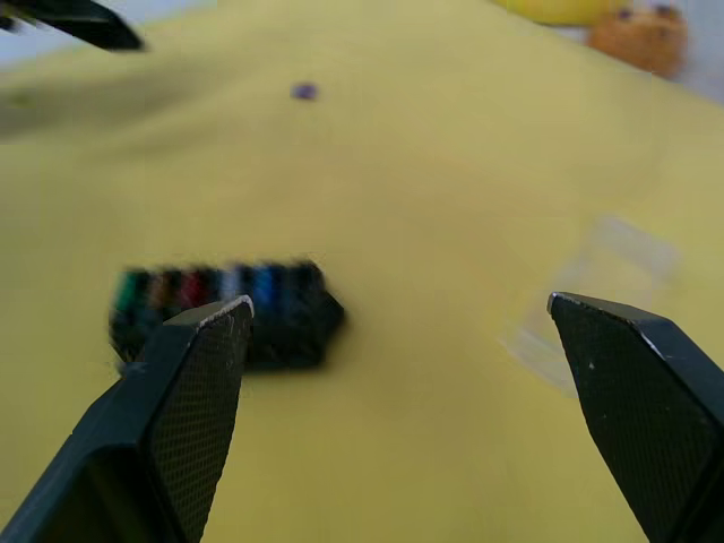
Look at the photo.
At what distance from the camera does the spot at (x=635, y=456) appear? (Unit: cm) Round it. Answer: About 7 cm.
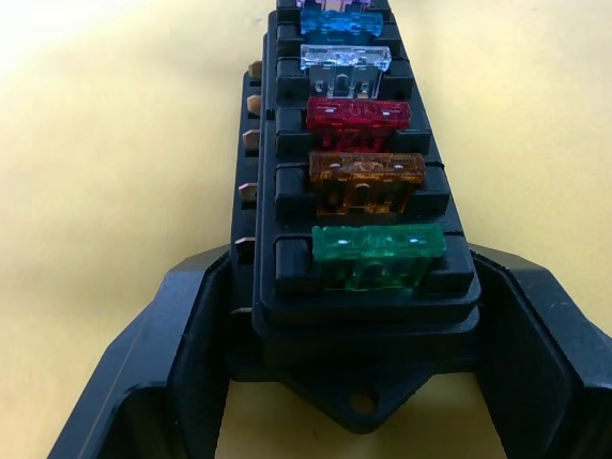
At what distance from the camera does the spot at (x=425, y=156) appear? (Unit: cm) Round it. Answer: About 9 cm.
